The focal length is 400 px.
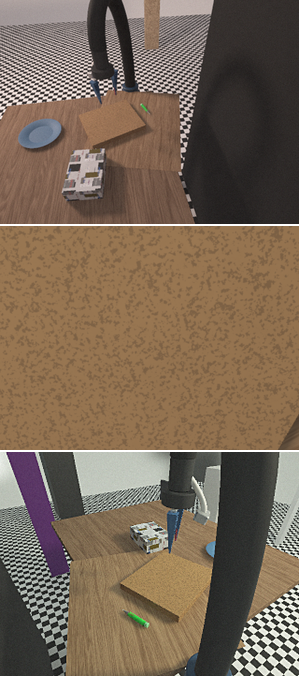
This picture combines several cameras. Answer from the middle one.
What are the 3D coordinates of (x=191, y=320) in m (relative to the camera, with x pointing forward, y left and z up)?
(0.210, -0.021, 0.009)

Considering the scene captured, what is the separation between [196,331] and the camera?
8.37 inches

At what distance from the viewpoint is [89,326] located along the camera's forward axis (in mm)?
206

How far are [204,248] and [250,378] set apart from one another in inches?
2.97

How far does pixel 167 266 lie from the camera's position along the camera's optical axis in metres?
0.20

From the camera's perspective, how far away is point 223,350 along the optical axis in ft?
0.71

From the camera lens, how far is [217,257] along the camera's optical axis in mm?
202

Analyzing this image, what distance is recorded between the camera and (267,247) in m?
0.20

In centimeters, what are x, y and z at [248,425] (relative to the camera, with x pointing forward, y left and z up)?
(23.4, -5.6, -5.0)

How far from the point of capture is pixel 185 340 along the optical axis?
0.21 metres

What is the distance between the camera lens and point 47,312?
7.90 inches

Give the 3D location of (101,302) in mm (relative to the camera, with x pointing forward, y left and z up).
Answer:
(202, 24, 18)

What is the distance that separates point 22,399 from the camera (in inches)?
8.44
